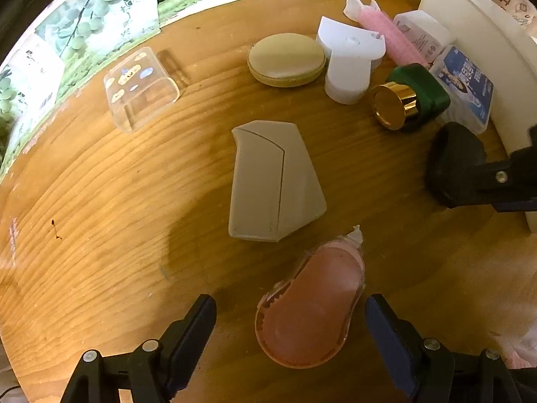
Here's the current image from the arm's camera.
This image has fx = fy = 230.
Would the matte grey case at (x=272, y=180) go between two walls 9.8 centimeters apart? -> yes
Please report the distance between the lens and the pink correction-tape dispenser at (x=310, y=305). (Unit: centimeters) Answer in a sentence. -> Looking through the camera, the pink correction-tape dispenser at (x=310, y=305) is about 10.8 centimeters away.
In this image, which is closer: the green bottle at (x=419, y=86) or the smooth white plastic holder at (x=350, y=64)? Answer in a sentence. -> For the green bottle at (x=419, y=86) versus the smooth white plastic holder at (x=350, y=64), closer to the camera is the green bottle.
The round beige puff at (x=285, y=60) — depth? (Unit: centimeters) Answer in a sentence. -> Looking through the camera, the round beige puff at (x=285, y=60) is about 12.0 centimeters away.
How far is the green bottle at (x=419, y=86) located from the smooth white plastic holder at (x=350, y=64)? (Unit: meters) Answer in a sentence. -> The straight-line distance between the green bottle at (x=419, y=86) and the smooth white plastic holder at (x=350, y=64) is 0.049 meters.
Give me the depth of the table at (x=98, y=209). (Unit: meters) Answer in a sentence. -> The camera is separated from the table at (x=98, y=209) by 0.123 meters.
